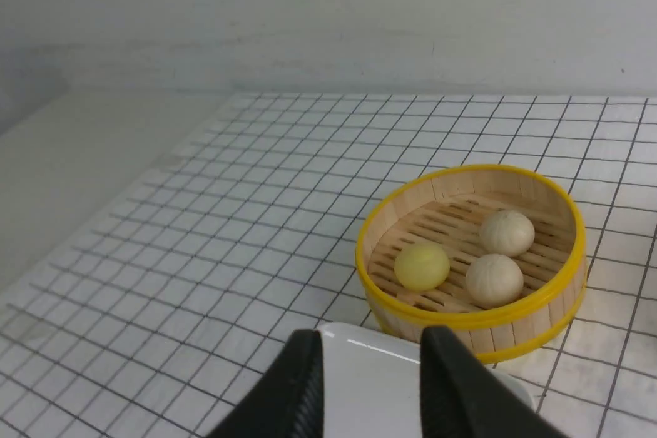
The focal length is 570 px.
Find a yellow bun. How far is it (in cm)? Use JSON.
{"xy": [423, 260], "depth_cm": 55.8}
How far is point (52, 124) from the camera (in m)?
1.344
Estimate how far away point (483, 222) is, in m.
0.581
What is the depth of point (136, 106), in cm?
127.1
